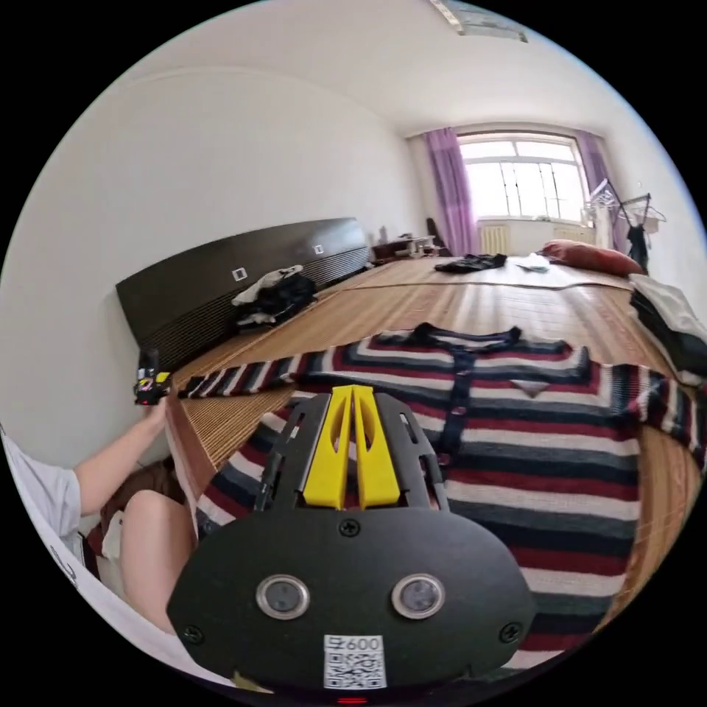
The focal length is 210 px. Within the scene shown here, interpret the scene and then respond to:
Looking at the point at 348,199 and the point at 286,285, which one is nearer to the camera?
the point at 286,285

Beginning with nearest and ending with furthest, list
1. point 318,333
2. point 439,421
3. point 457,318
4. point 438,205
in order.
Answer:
point 439,421 < point 457,318 < point 318,333 < point 438,205

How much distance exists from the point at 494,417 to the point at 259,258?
1.498 meters

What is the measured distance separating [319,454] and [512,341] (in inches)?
20.64

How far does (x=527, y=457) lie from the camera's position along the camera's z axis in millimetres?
202

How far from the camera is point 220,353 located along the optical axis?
871mm

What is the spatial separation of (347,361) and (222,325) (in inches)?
38.76

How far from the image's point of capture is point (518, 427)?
24.4cm

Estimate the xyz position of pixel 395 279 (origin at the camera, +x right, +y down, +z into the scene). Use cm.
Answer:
(24.0, -48.6, 114.6)

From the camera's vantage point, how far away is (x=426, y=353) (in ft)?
1.520

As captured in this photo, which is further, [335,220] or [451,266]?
[335,220]

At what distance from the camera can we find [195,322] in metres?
0.960

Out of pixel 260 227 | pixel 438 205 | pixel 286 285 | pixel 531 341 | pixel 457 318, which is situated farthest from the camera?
pixel 438 205

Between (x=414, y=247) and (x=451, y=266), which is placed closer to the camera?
(x=451, y=266)

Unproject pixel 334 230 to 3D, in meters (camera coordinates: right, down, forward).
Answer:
(-0.190, -1.246, 1.725)

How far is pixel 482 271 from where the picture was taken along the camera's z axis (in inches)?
38.47

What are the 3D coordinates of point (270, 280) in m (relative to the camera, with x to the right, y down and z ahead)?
(-0.399, -0.386, 0.894)

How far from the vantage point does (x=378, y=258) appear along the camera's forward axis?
7.317 feet

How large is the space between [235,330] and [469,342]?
121.2 cm

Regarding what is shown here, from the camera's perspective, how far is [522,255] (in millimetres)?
2592

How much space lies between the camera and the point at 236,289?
3.680 ft

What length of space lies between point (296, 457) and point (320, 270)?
178.3 cm

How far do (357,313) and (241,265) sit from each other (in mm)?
908
